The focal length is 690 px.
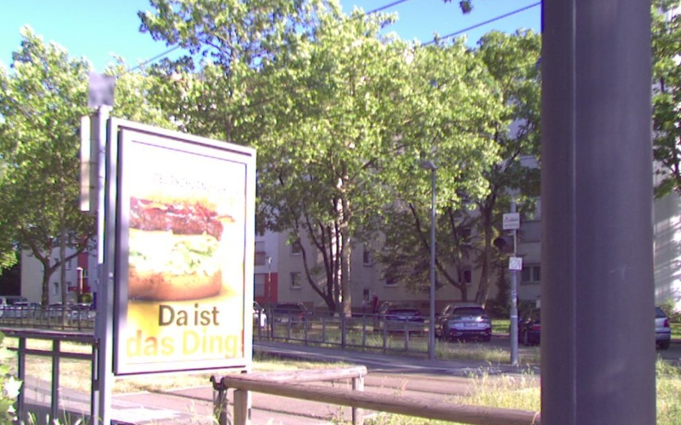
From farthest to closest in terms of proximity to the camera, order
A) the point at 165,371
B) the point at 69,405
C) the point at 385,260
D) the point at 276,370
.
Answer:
1. the point at 385,260
2. the point at 69,405
3. the point at 165,371
4. the point at 276,370

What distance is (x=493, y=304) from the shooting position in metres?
44.5

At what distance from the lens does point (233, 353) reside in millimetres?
6006

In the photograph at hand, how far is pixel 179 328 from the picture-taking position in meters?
5.64

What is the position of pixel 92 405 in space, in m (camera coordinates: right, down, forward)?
(-3.29, 2.50, 9.00)

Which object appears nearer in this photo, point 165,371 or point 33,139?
point 165,371

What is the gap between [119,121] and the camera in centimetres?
550

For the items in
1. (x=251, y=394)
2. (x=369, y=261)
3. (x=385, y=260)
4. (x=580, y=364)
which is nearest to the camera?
(x=251, y=394)

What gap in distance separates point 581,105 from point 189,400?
330 inches

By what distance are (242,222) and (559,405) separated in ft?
15.5

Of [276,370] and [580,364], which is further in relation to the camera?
[580,364]

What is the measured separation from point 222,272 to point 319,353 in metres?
11.9

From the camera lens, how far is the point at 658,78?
198cm

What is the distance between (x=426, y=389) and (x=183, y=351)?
6270mm

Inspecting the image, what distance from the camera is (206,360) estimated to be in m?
5.74

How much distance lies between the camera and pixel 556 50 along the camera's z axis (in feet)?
6.99

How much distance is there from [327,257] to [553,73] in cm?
4901

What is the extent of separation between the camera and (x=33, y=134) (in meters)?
29.3

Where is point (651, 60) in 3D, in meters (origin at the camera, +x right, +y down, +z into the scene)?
(0.85, -0.40, 1.95)

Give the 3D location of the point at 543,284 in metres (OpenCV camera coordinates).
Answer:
(13.35, 4.65, 45.40)

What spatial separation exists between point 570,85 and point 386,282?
149 ft

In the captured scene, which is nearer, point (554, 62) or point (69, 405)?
point (554, 62)

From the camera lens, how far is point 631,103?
193cm
